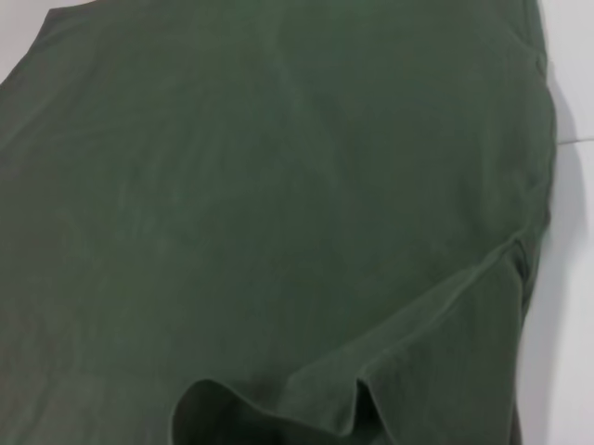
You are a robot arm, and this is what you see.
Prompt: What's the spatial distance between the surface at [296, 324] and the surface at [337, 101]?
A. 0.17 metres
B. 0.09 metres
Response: A.

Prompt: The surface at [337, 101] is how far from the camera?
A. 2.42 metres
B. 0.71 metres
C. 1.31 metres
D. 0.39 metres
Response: D.

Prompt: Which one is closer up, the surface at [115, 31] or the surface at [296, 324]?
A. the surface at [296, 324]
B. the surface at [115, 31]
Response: A.

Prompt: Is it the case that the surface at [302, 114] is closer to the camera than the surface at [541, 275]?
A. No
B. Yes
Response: A.

